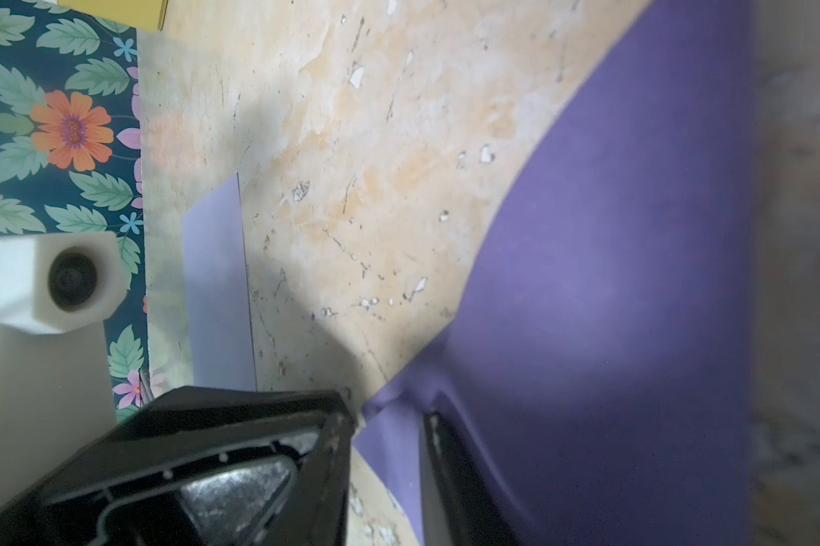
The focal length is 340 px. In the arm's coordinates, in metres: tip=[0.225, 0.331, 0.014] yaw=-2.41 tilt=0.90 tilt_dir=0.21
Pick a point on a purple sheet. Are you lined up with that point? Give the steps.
Purple sheet: at (605, 269)
Spot straight below the gripper: (393, 423)
Gap right in the picture: about 0.051 m
Gap up in the picture: about 0.048 m
Picture right, in the arm's axes = (cos(yaw), sin(yaw)) = (cos(-2.41), sin(-2.41)) = (-0.744, -0.668)
Picture up, in the arm's axes = (-sin(yaw), cos(yaw)) = (0.668, -0.744)
Move = gap right * picture right + gap up * picture up = 0.051 * (-0.744, -0.668) + 0.048 * (0.668, -0.744) = (-0.006, -0.070) m
Target = tip + move = (0.225, 0.331) + (-0.006, -0.070) = (0.219, 0.261) m
Length of the move = sqrt((-0.006)^2 + (-0.070)^2) = 0.070 m
Lined up (within 0.02 m)? 0.070 >= 0.02, so no
